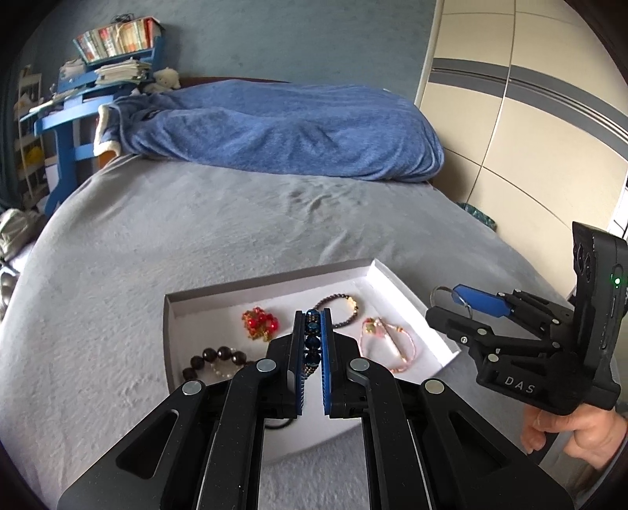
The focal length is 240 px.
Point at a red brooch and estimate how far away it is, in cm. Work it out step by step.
Pixel: (260, 325)
Endpoints: (242, 313), (272, 334)
Size in the image = sqrt((272 - 242)**2 + (334 - 313)**2) = 37 px
True size ~ 4.1 cm
Depth = focal length * true size / size in the image = 240 * 4.1 / 37 = 26.6 cm
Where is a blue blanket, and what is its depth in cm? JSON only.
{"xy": [356, 132], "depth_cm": 84.3}
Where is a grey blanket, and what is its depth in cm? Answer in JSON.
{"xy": [147, 229], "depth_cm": 36.7}
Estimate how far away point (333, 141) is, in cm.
83.4
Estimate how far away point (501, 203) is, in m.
1.076
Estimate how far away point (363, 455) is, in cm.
16.3
